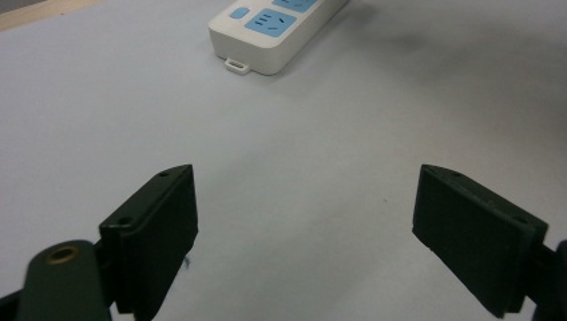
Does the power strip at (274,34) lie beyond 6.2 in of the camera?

yes

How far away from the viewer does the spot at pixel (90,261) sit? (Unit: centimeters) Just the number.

6.1

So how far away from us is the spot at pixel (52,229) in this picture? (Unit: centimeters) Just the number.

17.6

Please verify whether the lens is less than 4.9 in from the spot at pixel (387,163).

no

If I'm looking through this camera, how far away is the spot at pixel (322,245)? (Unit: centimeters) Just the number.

16.6

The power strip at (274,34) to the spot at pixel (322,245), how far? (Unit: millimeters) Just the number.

167

